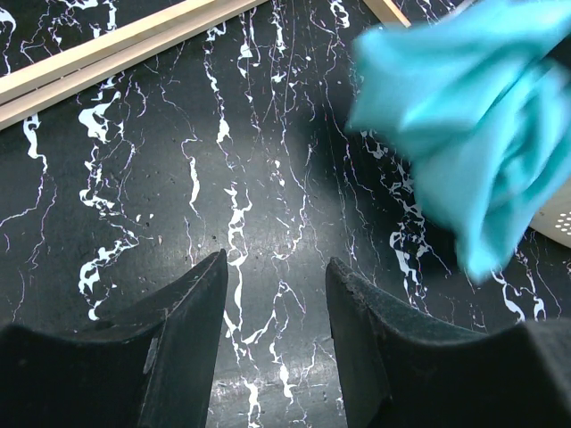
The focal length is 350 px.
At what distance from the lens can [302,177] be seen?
0.389 meters

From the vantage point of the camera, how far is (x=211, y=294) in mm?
117

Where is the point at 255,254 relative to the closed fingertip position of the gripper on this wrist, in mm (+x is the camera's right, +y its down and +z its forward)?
(-22, 19, 202)

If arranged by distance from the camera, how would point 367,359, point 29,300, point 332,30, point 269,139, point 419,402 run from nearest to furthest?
1. point 419,402
2. point 367,359
3. point 29,300
4. point 269,139
5. point 332,30

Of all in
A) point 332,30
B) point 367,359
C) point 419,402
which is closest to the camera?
point 419,402

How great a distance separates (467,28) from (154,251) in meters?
0.321

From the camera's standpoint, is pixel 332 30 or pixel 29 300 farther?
pixel 332 30

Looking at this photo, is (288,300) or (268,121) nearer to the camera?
(288,300)

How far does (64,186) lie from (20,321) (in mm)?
118

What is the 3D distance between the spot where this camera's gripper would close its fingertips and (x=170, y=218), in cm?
21.3

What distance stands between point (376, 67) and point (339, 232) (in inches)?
6.71

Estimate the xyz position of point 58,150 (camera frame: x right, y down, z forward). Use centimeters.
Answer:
(-20.4, -6.1, 32.0)

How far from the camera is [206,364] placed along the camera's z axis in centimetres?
10.9

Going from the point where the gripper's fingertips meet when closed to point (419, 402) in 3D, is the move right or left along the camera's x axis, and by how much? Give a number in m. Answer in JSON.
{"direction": "right", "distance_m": 0.025}

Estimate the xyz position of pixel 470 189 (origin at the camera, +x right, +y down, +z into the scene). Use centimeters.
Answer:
(16.4, -2.3, 29.6)

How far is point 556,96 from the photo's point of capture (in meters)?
0.275

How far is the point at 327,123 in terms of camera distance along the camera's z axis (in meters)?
0.418

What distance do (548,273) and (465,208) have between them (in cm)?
27.0

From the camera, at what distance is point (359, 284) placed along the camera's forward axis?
0.106 meters

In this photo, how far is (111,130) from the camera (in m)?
0.339

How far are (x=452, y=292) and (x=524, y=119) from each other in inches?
8.40

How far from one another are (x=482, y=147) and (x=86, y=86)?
0.364 metres

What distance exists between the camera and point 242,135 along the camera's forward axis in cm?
38.0

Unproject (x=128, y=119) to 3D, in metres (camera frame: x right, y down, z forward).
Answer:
(-0.150, -0.097, 0.347)

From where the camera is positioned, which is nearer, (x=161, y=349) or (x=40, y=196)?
(x=161, y=349)

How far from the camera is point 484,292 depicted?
0.425 m

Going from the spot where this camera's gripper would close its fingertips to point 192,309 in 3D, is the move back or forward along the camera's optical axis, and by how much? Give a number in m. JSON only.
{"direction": "back", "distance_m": 0.058}
